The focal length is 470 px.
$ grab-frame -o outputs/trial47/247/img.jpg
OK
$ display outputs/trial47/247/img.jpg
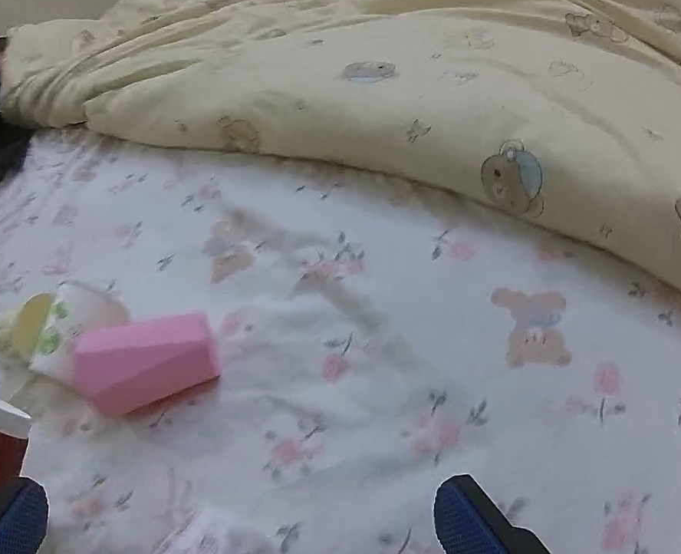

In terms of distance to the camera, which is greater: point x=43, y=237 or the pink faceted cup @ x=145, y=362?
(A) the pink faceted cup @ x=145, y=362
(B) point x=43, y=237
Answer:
(B)
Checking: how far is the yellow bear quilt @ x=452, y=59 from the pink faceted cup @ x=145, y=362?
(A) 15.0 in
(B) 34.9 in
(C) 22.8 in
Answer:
(A)
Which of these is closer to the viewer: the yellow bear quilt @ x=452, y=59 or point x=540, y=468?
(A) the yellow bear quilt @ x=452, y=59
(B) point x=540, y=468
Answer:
(B)
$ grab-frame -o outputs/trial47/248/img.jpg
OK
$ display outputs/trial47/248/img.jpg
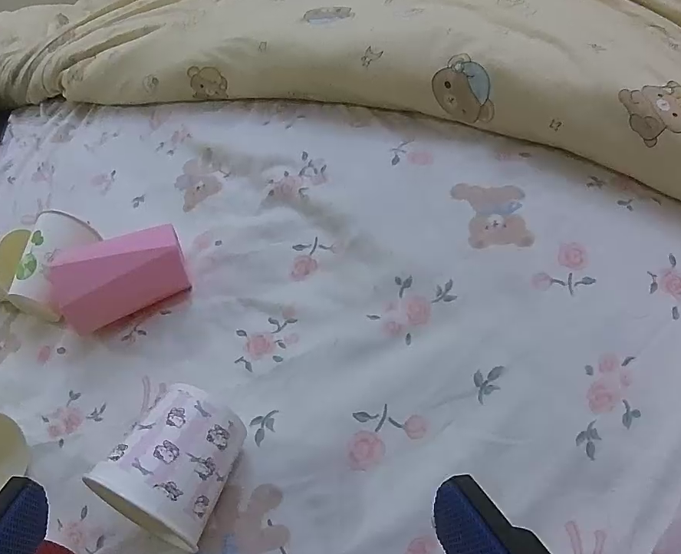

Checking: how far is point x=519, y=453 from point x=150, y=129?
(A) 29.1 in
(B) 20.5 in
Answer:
(B)
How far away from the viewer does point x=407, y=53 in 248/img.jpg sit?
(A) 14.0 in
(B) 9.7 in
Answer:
(A)
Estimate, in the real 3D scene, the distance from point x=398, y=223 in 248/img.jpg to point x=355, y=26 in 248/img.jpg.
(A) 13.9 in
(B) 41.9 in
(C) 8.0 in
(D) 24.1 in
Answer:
(C)
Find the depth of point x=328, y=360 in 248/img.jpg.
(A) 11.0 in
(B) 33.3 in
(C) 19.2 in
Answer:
(A)
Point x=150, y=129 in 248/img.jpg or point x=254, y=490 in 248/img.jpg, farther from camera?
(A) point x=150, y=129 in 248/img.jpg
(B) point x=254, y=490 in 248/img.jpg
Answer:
(A)
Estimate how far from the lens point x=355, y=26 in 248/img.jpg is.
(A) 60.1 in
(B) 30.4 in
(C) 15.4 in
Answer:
(C)
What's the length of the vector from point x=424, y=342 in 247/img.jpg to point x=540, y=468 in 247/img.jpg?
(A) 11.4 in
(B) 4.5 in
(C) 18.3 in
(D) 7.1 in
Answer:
(B)
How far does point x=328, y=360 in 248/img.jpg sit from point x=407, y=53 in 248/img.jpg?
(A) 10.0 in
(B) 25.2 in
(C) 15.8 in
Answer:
(A)
